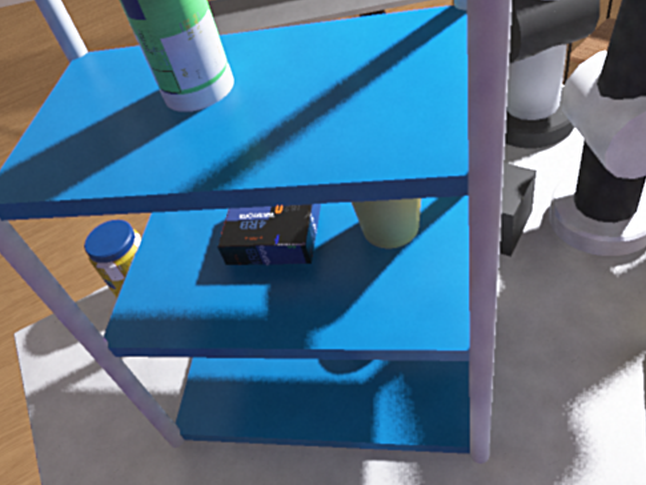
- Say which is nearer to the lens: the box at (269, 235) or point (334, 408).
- Looks like the box at (269, 235).
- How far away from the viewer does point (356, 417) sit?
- Its depth is about 66.4 centimetres.
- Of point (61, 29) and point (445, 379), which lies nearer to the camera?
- Point (61, 29).
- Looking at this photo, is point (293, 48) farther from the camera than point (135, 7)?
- Yes.
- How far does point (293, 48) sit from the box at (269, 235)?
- That's roughly 17.6 centimetres.
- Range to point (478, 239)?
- Roughly 36.9 centimetres from the viewpoint.
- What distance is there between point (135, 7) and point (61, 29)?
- Best guess: 16.6 centimetres.
